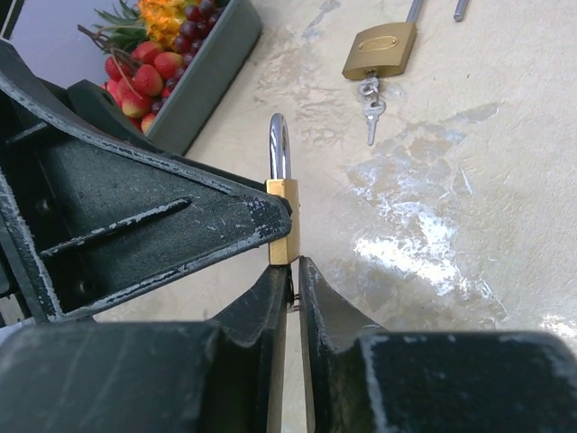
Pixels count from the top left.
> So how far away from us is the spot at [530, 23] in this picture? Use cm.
Roughly 24.8 cm.
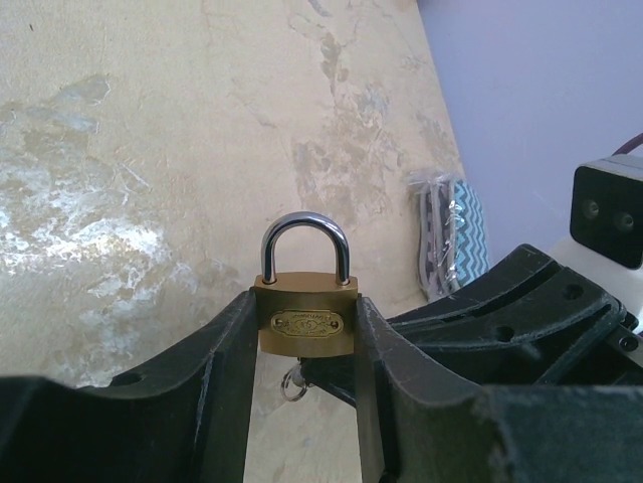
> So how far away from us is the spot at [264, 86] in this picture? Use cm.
Roughly 32.4 cm.
